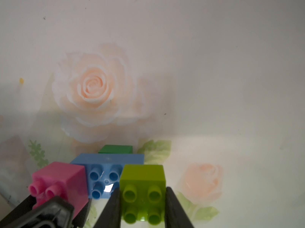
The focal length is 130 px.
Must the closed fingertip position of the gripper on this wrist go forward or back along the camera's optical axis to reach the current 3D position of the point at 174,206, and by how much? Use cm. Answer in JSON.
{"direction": "back", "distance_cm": 2.1}

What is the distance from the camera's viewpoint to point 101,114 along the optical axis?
0.141 m

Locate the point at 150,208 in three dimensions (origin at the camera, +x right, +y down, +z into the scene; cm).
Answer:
(-0.2, 5.9, 8.3)

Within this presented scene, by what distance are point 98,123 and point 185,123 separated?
96 mm

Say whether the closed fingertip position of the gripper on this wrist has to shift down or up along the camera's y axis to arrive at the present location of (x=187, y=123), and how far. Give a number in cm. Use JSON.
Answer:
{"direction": "up", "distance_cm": 4.5}

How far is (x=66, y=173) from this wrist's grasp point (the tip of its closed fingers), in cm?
6.5

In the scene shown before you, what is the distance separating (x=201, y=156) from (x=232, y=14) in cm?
12.7

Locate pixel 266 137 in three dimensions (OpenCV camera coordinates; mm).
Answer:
(111, 22, 135)

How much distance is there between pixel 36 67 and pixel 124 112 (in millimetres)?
114

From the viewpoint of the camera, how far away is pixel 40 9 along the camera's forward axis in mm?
129

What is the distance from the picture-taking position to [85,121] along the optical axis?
143mm

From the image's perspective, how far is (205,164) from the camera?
14.2cm

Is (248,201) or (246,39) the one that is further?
(248,201)

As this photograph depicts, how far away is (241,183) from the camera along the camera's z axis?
5.62 inches

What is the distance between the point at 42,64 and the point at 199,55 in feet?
0.554

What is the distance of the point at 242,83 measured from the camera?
129mm

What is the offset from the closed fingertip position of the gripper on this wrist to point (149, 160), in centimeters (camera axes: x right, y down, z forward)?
(0.3, -0.4, 5.3)

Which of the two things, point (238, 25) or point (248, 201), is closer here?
point (238, 25)

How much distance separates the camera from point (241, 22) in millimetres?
123

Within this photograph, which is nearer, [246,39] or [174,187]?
[246,39]

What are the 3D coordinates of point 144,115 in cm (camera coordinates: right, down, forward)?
(-0.9, 0.1, 13.8)

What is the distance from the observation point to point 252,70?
127 millimetres

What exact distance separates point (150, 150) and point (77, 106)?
0.097 m

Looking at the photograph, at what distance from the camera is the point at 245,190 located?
0.471ft

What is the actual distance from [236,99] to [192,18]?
0.082 meters
